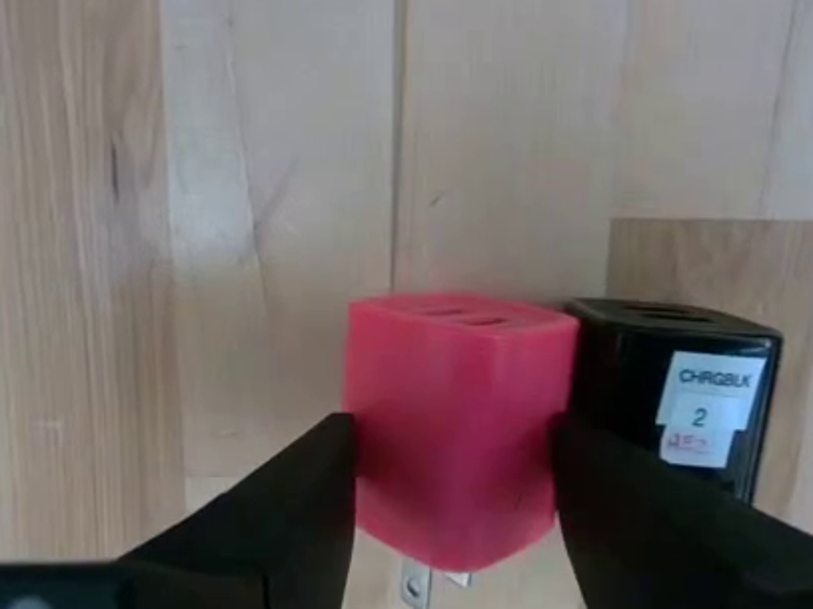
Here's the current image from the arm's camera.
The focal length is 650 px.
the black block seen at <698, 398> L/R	right
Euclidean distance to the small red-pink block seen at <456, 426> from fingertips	1.6 centimeters
